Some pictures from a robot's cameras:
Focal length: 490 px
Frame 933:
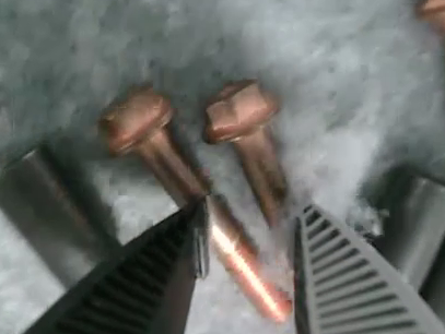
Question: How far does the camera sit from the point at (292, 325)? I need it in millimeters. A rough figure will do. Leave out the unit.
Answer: 136

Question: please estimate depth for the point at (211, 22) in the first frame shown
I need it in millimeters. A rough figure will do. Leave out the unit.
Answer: 111

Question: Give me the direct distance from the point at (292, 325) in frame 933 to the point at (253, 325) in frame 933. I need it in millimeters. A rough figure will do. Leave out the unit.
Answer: 11

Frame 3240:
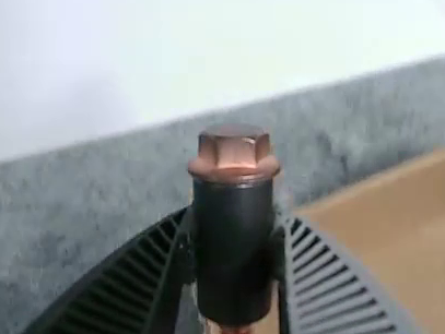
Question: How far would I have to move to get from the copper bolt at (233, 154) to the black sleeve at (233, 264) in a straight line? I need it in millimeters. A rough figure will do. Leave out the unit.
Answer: 27

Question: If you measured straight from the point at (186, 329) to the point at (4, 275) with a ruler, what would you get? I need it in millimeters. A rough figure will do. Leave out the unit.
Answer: 94

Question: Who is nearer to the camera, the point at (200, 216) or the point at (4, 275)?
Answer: point at (200, 216)

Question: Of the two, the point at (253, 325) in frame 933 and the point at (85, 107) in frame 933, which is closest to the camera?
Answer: point at (85, 107) in frame 933

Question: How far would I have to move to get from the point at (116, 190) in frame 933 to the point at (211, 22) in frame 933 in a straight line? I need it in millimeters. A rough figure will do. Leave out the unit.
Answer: 46

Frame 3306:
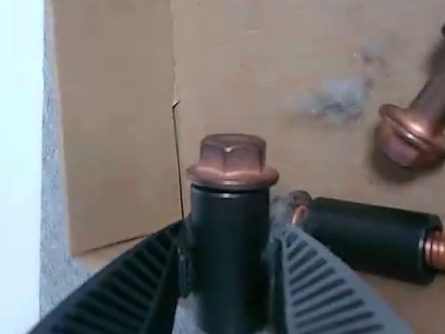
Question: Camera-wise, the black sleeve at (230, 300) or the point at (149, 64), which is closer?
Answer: black sleeve at (230, 300)

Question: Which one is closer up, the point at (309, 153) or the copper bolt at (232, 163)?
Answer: copper bolt at (232, 163)

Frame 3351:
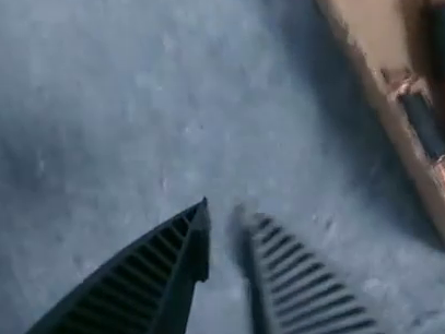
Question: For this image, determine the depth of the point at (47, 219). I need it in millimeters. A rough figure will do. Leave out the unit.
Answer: 264

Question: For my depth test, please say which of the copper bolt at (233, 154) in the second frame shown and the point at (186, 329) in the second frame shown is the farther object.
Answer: point at (186, 329) in the second frame shown

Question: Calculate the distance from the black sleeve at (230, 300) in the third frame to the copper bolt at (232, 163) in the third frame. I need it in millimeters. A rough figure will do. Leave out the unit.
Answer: 34

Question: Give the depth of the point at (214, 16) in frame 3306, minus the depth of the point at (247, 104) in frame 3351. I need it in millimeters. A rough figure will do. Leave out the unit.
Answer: -90

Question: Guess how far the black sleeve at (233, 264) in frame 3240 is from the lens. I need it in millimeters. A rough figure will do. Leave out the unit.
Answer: 116

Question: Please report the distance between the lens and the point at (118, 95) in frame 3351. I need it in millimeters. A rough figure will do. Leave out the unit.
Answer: 267

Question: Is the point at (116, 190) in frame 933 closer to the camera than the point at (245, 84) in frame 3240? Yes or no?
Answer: Yes.

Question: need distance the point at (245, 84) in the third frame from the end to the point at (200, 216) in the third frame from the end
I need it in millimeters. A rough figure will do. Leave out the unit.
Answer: 177

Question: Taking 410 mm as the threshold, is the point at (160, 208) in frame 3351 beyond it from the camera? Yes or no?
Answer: No.

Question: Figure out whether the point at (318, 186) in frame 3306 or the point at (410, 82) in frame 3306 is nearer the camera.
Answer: point at (410, 82) in frame 3306

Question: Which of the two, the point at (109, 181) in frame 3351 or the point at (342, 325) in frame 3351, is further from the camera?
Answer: point at (109, 181) in frame 3351

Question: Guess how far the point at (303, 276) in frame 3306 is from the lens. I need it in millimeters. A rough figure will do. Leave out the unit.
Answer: 102

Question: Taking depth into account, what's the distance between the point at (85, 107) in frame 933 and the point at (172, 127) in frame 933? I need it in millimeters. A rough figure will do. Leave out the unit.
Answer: 20

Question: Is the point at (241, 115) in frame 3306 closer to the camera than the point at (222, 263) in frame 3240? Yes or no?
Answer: No.

